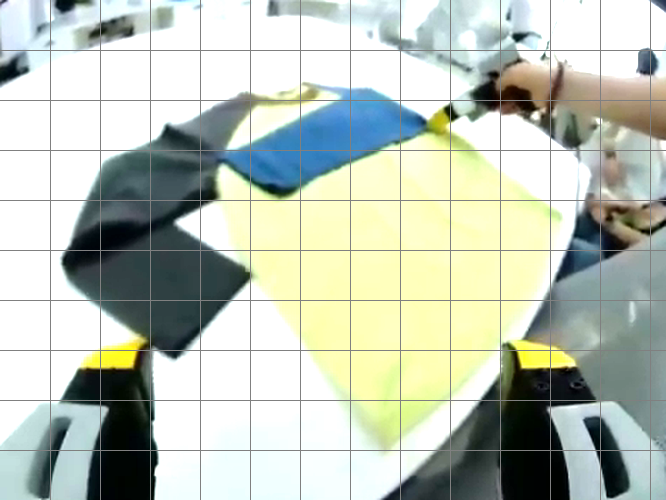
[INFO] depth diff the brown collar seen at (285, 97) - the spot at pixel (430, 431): 23.6 cm.
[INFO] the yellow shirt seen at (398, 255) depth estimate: 24.4 cm.
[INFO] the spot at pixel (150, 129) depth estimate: 30.4 cm.
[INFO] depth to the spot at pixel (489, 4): 289.1 cm.
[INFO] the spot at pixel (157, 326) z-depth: 17.0 cm.
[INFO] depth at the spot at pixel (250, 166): 28.0 cm.
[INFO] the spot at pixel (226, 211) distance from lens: 24.2 cm.
